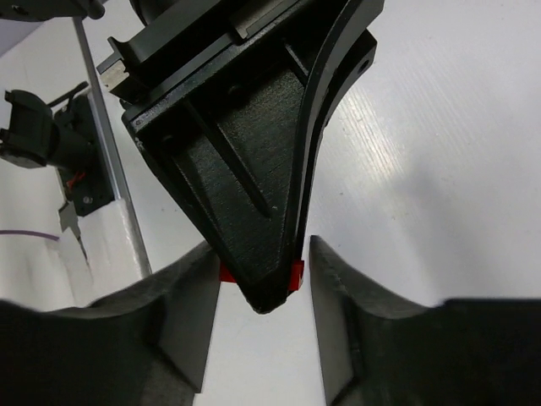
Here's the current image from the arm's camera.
Out of pixel column 155, row 91 and pixel column 157, row 309, closest to the camera is pixel column 157, row 309.
The range offset of pixel column 79, row 260 beyond pixel column 413, row 73 is 13.0 centimeters.
Depth comparison of pixel column 62, row 288 and pixel column 178, row 388: the farther is pixel column 62, row 288.
The 3D distance between pixel column 358, row 342 and pixel column 79, row 260 comes to 55.8 centimeters.
The distance between the lens and pixel column 358, row 342 is 5.7 centimeters.
The straight-line distance between pixel column 155, row 91 and pixel column 178, row 388 is 9.2 centimeters.
